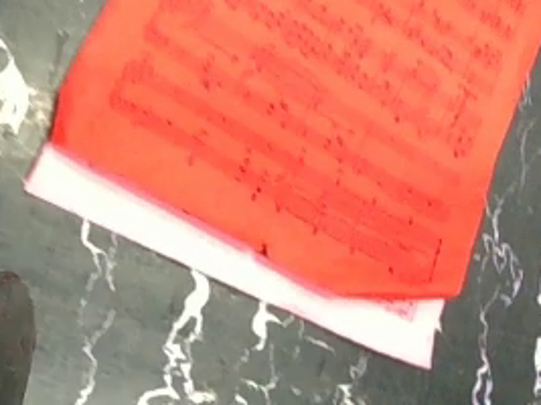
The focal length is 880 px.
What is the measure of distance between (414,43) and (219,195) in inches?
5.28

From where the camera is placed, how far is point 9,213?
0.359 metres

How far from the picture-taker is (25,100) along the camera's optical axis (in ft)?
1.191

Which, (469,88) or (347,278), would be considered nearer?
(347,278)

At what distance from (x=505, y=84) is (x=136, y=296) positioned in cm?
22.8

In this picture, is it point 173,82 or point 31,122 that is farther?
point 173,82

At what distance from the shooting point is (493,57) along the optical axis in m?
0.464

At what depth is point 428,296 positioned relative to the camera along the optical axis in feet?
1.427

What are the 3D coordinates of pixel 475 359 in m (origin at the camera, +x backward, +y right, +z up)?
(-0.454, 0.107, -0.082)

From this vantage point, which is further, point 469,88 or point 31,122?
point 469,88

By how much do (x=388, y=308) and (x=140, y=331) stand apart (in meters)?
0.124

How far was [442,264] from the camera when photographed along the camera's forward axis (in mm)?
438

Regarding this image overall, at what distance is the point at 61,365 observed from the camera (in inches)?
14.41

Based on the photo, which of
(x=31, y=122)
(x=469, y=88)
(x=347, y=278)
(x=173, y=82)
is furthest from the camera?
(x=469, y=88)

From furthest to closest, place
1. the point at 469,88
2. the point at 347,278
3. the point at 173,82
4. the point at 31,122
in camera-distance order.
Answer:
the point at 469,88 → the point at 347,278 → the point at 173,82 → the point at 31,122

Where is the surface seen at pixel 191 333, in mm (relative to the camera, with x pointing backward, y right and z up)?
(-390, -34, -58)

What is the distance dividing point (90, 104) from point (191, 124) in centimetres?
4.5

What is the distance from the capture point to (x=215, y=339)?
0.395 m

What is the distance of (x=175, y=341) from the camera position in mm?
387

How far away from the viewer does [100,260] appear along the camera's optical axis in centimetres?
37.4

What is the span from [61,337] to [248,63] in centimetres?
14.7

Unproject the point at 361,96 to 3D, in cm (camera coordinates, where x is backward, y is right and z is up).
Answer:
(-43.0, 4.5, 5.2)

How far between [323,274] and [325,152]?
58mm
